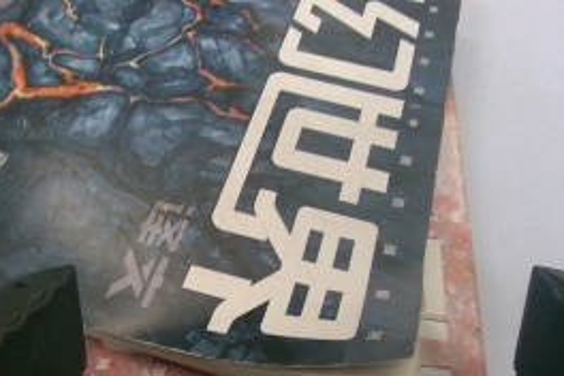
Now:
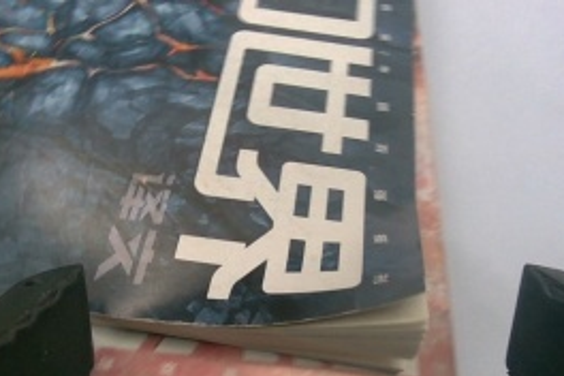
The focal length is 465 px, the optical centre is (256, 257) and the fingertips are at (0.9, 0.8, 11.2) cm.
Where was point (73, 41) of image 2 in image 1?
[120, 68]
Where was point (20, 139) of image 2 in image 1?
[57, 156]
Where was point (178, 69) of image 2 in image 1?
[213, 104]
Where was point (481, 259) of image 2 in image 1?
[509, 278]
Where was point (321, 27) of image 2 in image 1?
[357, 75]
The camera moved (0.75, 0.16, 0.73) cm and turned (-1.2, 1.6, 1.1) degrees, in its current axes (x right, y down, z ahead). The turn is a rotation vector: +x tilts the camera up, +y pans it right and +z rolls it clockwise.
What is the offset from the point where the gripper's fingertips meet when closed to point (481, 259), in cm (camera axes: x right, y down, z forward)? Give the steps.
In image 1: (509, 278)
Lens distortion: small
Corrected for the turn = (509, 278) rotated by (1.2, -1.6, -1.1) degrees = (493, 263)
Disparity in x = 493 − 481 = 12 px
Pixels from centre = 493 − 256 = 237 px
Depth = (focal length × move right − pixels from centre × move ahead) / disparity = (465 × 0.75 − 237 × 0.73) / 12 = (348.75 − 173.01) / 12 = 175.74 / 12 = 14.6 cm
Right of the camera = (x − centre x) × depth / focal length = (481 − 256) × 14.6 / 465 = 7.1 cm
Down from the camera = (y − centre y) × depth / focal length = (259 − 257) × 14.6 / 465 = 0.1 cm
From the fingertips = (right, down, depth) − fingertips = (7.1, 0.1, 14.6) − (0.9, 0.8, 11.2) = (6.2, -0.7, 3.4) cm
Would closing now pinch that exact spot? no
